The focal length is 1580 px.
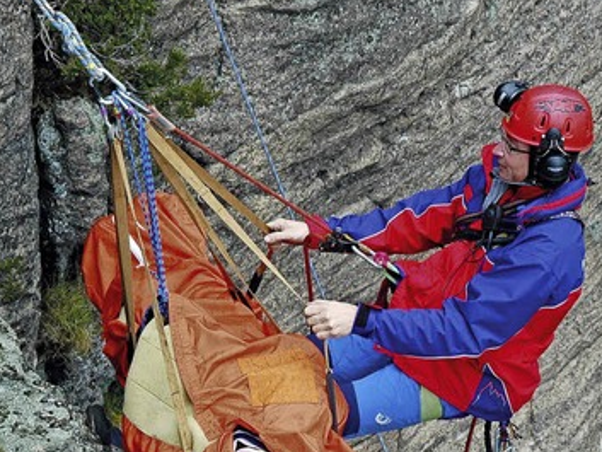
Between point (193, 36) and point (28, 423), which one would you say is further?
point (193, 36)

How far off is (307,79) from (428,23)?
129cm

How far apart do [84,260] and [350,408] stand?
1649 millimetres

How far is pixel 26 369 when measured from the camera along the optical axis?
7444mm

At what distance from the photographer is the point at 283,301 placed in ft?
38.7

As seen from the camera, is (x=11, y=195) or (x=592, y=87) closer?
(x=11, y=195)

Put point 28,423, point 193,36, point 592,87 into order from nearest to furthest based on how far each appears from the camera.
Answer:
point 28,423 < point 193,36 < point 592,87

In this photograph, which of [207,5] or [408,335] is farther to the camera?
[207,5]

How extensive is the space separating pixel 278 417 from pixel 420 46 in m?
5.15

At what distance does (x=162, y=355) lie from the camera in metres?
7.59

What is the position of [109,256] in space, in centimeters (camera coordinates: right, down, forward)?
(-102, 16, 842)

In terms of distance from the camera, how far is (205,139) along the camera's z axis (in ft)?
34.8

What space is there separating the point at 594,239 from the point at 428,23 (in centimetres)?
444

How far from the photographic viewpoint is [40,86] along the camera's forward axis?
31.6ft

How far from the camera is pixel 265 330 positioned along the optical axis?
842 cm

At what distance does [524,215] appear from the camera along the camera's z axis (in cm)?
801

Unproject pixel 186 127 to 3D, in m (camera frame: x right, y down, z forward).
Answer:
(-0.76, -0.66, 10.48)

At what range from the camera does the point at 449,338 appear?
7854 millimetres

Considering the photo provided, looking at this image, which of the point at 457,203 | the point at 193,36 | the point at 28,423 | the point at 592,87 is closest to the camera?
the point at 28,423

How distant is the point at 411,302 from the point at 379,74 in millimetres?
3601

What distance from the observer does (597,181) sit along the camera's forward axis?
15.2 metres

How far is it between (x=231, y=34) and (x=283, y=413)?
3.83m

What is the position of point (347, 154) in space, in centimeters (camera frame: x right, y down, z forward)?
(35, -55, 1212)
